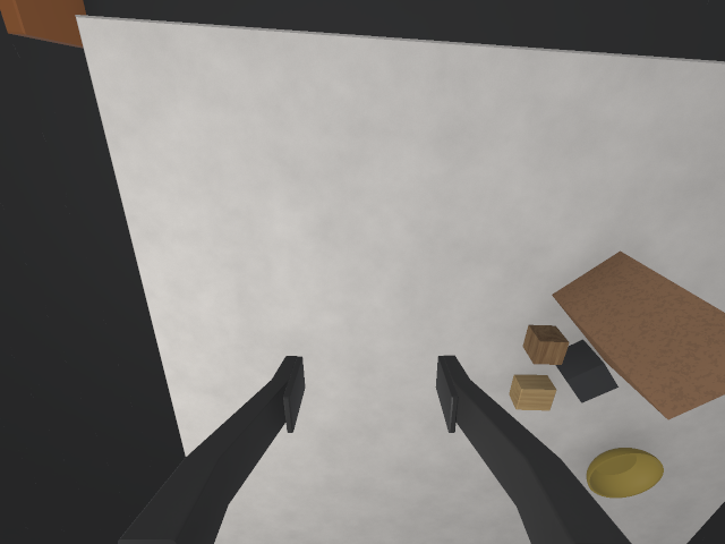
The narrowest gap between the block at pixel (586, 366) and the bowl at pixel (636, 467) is 13.8 cm.
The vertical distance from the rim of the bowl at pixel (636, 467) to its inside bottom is 2.1 cm.
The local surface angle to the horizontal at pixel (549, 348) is 0°.
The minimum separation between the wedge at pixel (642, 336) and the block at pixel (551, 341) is 1.7 cm.
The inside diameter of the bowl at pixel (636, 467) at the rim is 9.0 cm.
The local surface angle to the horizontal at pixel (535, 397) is 0°.
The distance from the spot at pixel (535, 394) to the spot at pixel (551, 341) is 8.2 cm.
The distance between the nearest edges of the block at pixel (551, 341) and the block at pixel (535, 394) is 4.2 cm.
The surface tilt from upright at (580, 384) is 90°.
